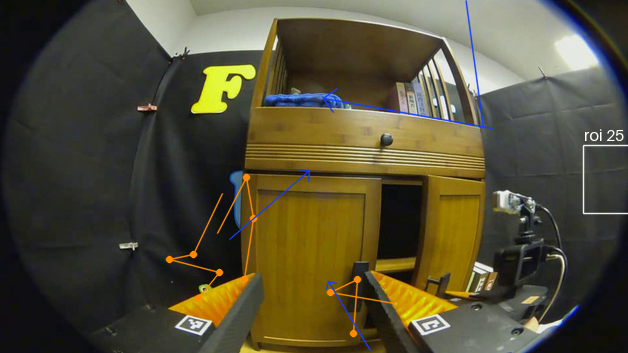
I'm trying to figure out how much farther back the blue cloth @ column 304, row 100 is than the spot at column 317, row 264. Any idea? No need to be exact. 7 centimeters
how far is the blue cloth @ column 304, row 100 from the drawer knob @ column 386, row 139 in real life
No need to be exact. 22 centimeters
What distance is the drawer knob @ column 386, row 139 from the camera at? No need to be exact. 39 centimeters
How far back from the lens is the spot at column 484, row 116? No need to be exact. 104 centimeters
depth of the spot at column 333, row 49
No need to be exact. 67 centimeters
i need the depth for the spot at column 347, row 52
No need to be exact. 68 centimeters
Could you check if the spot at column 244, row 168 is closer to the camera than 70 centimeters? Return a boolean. true
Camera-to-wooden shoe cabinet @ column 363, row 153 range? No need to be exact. 41 centimeters
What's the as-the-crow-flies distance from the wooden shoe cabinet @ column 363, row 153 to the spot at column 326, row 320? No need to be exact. 44 centimeters
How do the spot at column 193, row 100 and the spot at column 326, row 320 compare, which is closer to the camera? the spot at column 326, row 320
